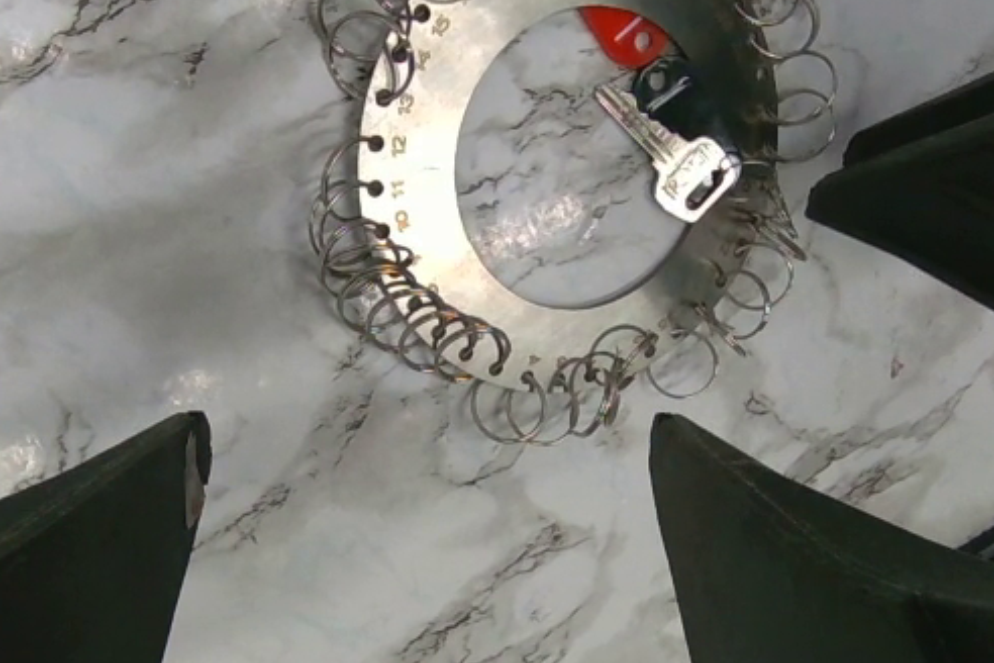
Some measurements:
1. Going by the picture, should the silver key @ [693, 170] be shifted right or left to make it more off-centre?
right
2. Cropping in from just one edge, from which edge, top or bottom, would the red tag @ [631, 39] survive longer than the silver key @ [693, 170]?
bottom
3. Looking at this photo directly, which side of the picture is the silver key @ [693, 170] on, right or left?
right
